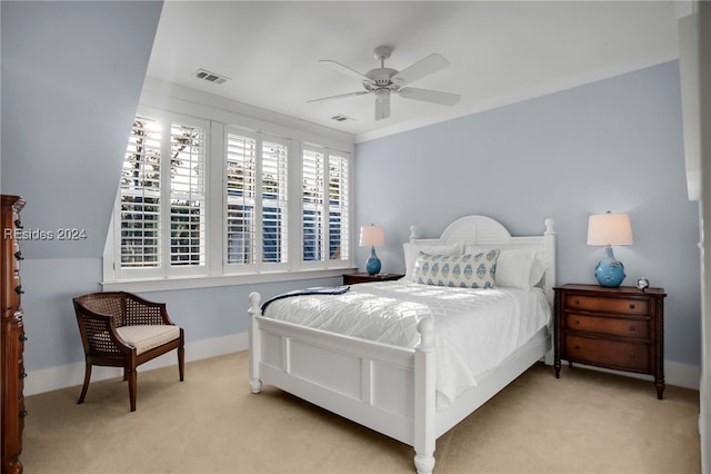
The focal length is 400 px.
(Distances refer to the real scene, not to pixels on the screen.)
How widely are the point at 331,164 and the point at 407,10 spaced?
3018mm

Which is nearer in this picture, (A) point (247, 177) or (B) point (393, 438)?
(B) point (393, 438)

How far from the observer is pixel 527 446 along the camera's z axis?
7.73 feet

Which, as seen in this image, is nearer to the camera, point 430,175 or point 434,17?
point 434,17

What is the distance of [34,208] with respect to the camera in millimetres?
3072

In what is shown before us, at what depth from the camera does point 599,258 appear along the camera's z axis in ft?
12.2

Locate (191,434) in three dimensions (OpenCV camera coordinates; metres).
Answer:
(-1.03, 1.24, 2.53)

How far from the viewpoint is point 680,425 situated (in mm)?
2605

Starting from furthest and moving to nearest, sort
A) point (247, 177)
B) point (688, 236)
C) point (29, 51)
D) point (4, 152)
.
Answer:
1. point (247, 177)
2. point (688, 236)
3. point (4, 152)
4. point (29, 51)

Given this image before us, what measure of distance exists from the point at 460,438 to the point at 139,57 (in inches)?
121

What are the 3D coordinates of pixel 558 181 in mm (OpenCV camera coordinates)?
(1988, -539, 3953)

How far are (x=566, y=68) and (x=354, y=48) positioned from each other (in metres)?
1.94

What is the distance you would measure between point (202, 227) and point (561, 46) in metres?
3.67

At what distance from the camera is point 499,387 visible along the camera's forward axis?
112 inches

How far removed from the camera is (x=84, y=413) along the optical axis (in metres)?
2.86

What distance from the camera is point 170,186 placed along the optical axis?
396 cm

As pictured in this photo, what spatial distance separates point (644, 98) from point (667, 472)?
2915mm

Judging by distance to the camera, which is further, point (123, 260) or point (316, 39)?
point (123, 260)

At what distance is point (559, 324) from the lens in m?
3.53

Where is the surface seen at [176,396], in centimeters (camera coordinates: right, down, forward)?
(-140, 125, 315)

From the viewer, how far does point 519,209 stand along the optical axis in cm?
423

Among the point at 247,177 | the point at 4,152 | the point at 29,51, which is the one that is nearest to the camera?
the point at 29,51

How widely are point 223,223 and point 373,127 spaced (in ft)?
7.93
